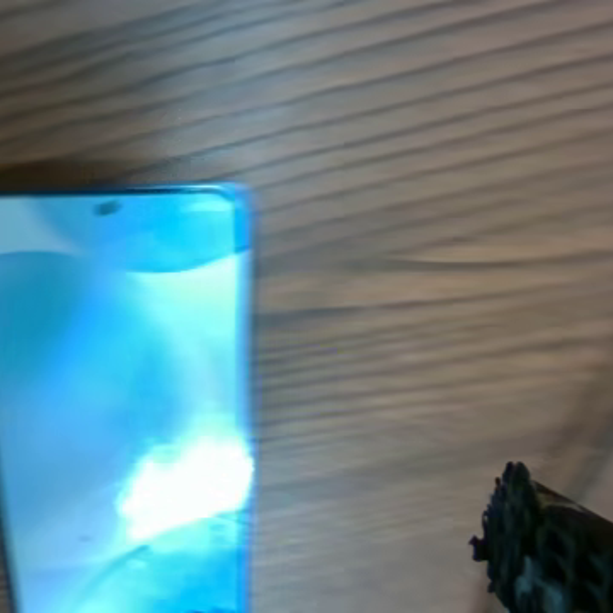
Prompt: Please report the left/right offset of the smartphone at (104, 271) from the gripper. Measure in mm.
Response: 34 millimetres to the left

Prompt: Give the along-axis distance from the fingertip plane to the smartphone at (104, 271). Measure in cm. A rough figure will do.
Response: 6 centimetres

